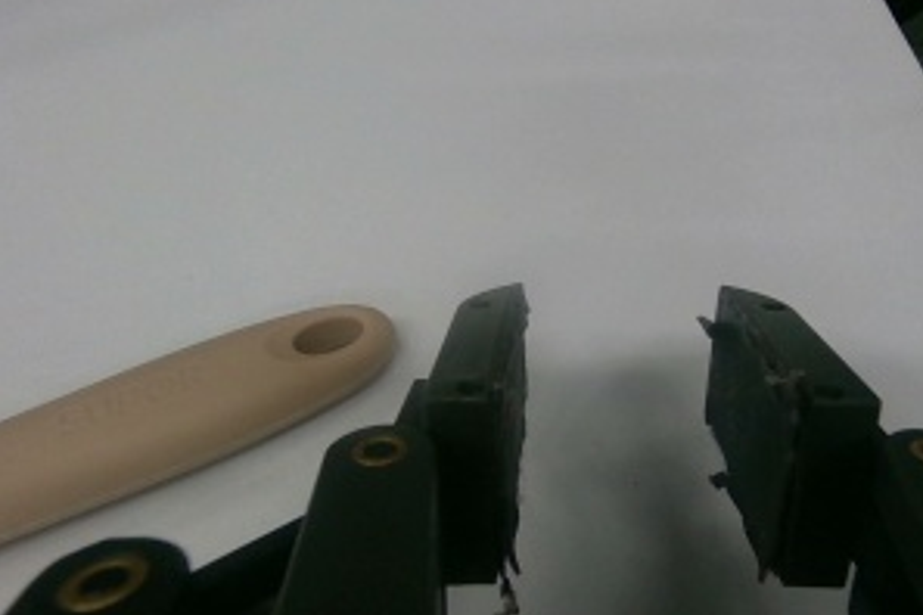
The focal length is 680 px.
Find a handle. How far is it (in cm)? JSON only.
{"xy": [156, 420], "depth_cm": 11.2}
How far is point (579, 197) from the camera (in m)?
0.16
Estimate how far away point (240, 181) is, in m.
0.17
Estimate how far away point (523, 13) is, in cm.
20.7
